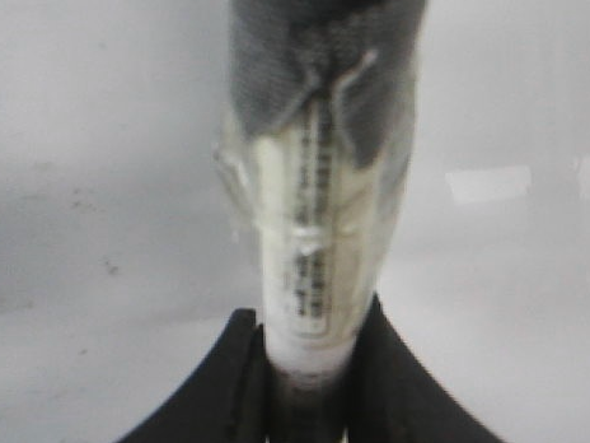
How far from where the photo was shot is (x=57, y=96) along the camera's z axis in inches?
4.44

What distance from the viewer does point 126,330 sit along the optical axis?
6.07 inches

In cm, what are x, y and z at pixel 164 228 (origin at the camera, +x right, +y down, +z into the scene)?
(-2.8, 0.1, 13.4)

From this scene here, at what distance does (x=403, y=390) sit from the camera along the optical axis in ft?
0.30

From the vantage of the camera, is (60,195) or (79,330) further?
(79,330)

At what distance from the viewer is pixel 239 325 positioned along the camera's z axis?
4.61 inches

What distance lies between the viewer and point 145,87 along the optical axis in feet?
0.37

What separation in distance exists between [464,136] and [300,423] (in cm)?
6.4

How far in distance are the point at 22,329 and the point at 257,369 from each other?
7.5 centimetres

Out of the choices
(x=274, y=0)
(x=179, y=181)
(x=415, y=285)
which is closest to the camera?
(x=274, y=0)

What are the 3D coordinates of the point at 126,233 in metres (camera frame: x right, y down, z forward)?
(-0.036, 0.003, 0.135)

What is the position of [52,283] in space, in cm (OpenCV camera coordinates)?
(-5.4, 1.4, 14.2)

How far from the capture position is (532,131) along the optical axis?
0.13 metres

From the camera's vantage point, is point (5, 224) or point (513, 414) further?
point (513, 414)

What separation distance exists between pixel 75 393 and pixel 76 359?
0.58 inches

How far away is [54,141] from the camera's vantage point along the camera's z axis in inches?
4.67

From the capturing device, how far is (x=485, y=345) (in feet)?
0.56

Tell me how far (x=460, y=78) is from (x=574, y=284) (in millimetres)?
71

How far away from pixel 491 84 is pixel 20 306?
0.11m

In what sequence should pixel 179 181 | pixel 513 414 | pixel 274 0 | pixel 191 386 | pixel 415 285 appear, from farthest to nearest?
pixel 513 414
pixel 415 285
pixel 179 181
pixel 191 386
pixel 274 0

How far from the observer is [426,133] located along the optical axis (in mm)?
124

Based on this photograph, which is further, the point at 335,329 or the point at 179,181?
the point at 179,181
